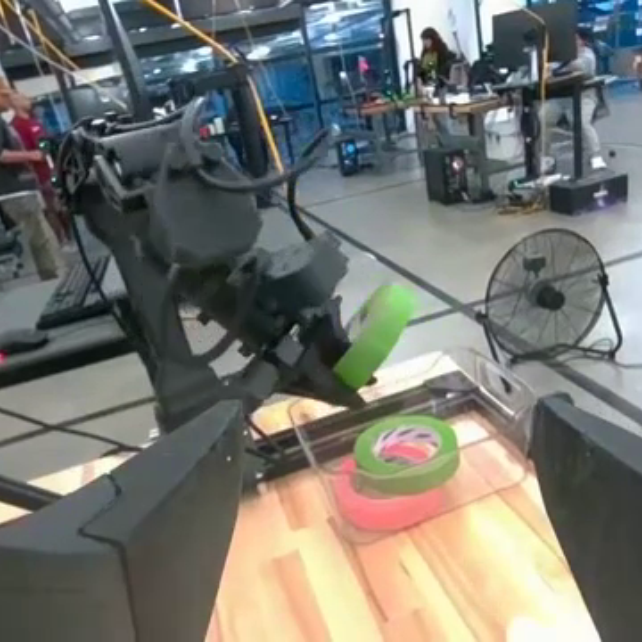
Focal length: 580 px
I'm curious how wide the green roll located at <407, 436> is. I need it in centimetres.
That'd be about 11.6 cm.

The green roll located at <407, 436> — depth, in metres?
It's about 0.645 m away.

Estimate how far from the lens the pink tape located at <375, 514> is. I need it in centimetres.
The pink tape located at <375, 514> sits about 61.7 cm away.

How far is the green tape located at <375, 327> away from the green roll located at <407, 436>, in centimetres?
About 23.2 cm, straight-line.

